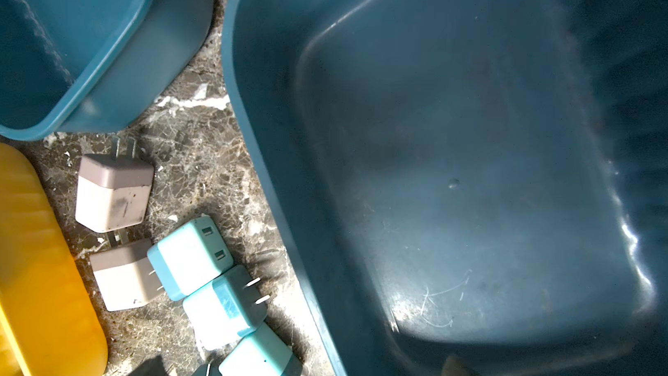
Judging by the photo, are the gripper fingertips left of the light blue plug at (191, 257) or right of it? Right.
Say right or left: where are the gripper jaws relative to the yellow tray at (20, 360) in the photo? Right.
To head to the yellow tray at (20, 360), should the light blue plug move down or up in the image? Down.
